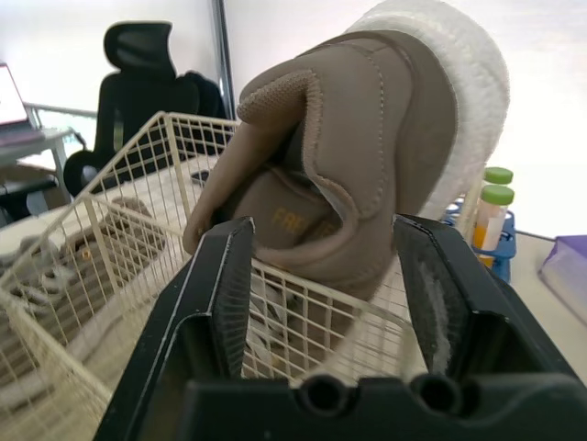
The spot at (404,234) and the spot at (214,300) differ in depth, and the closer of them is the spot at (214,300).
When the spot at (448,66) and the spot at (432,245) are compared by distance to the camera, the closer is the spot at (432,245).
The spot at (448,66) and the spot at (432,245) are ten centimetres apart.
